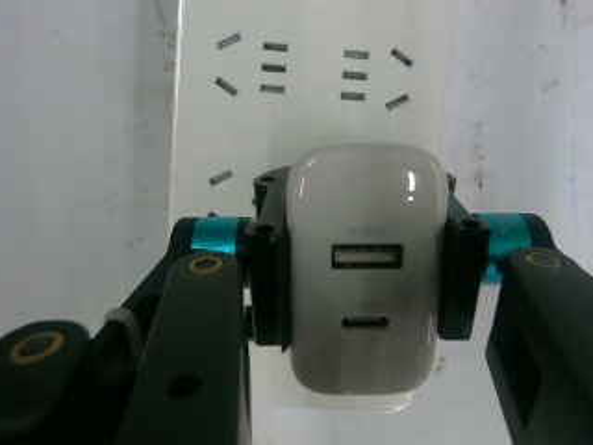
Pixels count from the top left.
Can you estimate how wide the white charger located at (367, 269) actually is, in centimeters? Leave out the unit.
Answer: 3.3
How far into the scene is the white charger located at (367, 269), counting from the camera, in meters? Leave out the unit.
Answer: 0.091
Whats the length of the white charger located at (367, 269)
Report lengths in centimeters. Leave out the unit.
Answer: 5.9
